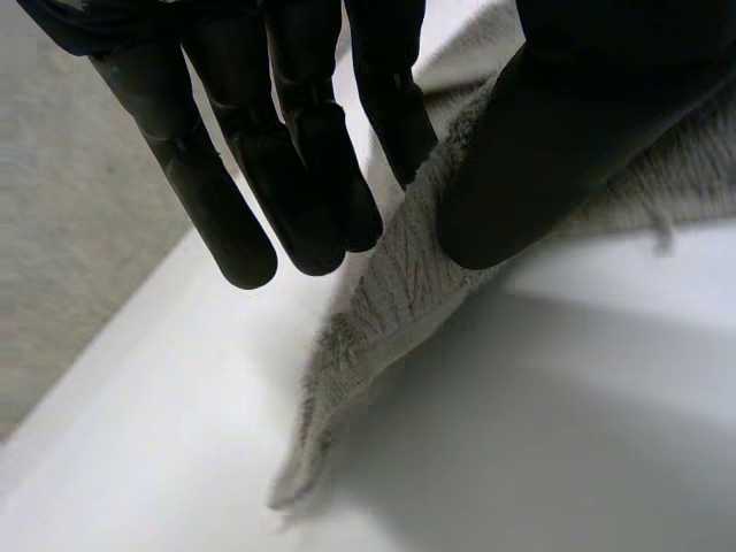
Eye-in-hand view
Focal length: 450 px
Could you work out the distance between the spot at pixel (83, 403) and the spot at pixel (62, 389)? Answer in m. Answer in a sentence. The 3D distance between the spot at pixel (83, 403) and the spot at pixel (62, 389) comes to 0.092 meters.
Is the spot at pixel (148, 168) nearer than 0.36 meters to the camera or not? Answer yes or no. no
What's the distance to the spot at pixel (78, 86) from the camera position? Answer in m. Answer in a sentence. The depth of the spot at pixel (78, 86) is 0.444 meters.
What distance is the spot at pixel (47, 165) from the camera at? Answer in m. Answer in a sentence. From where the picture was taken, the spot at pixel (47, 165) is about 0.438 meters away.
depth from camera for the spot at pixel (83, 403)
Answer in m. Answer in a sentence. The spot at pixel (83, 403) is at a depth of 0.356 meters.
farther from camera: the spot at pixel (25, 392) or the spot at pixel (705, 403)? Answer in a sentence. Of the spot at pixel (25, 392) and the spot at pixel (705, 403), the one with the larger depth is the spot at pixel (25, 392).
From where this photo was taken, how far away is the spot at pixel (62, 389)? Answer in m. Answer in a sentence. The spot at pixel (62, 389) lies at roughly 0.423 meters from the camera.
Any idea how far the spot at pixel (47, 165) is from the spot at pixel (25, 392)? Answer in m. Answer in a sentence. The distance from the spot at pixel (47, 165) to the spot at pixel (25, 392) is 0.229 meters.
